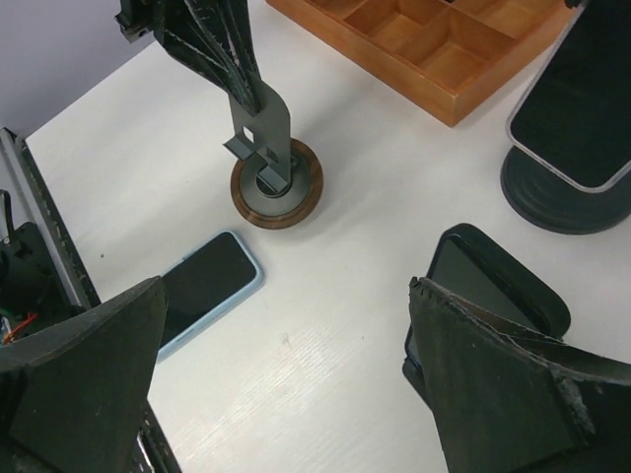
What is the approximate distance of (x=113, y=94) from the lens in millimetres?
598

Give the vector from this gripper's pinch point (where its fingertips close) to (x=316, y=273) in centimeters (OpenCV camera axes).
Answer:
(1.1, 1.9, 26.8)

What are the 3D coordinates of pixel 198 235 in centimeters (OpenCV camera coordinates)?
(-13.0, -0.2, 46.5)

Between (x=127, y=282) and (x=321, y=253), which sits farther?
(x=127, y=282)

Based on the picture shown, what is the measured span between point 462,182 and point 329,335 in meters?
0.197

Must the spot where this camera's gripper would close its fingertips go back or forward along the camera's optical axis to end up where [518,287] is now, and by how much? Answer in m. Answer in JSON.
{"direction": "forward", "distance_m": 0.059}

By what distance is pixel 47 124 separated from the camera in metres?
0.606

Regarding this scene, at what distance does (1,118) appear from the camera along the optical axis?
24.40 inches

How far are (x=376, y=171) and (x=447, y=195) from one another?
0.076 metres

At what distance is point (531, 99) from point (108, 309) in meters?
0.274

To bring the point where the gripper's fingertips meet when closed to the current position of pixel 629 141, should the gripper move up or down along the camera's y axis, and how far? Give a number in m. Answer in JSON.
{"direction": "up", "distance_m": 0.070}

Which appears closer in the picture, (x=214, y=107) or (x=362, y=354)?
(x=362, y=354)

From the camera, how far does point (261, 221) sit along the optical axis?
1.329 ft

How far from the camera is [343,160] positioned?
46.5cm

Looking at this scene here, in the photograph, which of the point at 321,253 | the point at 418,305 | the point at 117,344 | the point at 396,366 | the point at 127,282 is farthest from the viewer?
the point at 127,282

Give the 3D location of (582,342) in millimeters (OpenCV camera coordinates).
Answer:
(210, 84, 346)

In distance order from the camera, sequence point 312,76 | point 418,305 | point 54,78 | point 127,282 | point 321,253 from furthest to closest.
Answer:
point 54,78, point 312,76, point 127,282, point 321,253, point 418,305

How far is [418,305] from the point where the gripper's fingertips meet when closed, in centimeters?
4.5

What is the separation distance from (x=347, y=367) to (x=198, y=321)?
149mm

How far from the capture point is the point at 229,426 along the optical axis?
0.374m

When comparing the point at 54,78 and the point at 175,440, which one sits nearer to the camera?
the point at 175,440

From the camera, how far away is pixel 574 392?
0.065m

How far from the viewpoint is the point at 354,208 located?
438mm

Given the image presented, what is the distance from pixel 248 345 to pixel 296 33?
408mm

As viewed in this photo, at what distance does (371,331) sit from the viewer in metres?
0.383

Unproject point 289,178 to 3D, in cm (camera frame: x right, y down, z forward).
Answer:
(-2.3, -5.1, 37.6)

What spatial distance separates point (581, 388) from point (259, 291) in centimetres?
37.2
